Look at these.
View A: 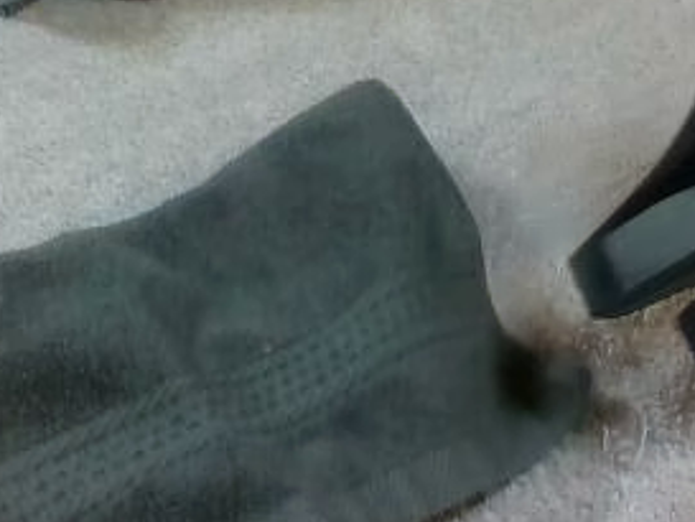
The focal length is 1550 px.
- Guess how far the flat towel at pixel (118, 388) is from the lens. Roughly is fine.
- Along the camera's viewing axis, the flat towel at pixel (118, 388) is 0.47 metres out.
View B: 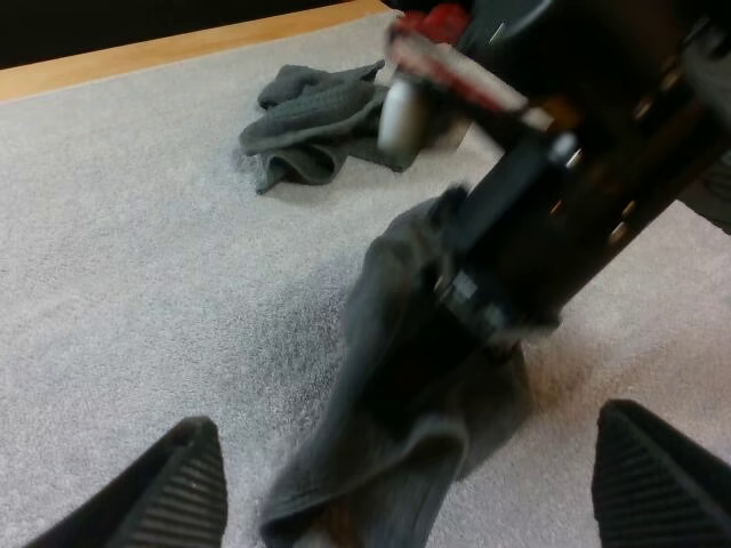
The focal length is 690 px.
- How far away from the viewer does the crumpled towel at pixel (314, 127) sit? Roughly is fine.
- The crumpled towel at pixel (314, 127) lies at roughly 0.60 metres from the camera.
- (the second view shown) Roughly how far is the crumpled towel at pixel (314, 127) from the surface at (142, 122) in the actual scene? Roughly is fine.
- A straight line from the crumpled towel at pixel (314, 127) to the surface at (142, 122) would be 0.16 metres long.
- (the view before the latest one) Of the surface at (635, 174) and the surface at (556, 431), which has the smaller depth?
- Of the surface at (635, 174) and the surface at (556, 431), the one in front from the camera's view is the surface at (556, 431).
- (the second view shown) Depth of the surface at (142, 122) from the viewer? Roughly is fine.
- The depth at the surface at (142, 122) is 0.62 metres.
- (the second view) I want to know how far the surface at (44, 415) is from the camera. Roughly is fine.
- The distance from the camera to the surface at (44, 415) comes out to 0.41 metres.
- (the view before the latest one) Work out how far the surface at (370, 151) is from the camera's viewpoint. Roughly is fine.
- From where the picture was taken, the surface at (370, 151) is about 0.54 metres away.
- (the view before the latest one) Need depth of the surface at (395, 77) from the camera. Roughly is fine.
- The surface at (395, 77) sits 0.60 metres from the camera.
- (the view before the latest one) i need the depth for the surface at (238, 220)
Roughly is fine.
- The distance between the lens and the surface at (238, 220) is 0.52 metres.
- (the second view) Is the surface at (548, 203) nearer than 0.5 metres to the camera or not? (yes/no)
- Yes.
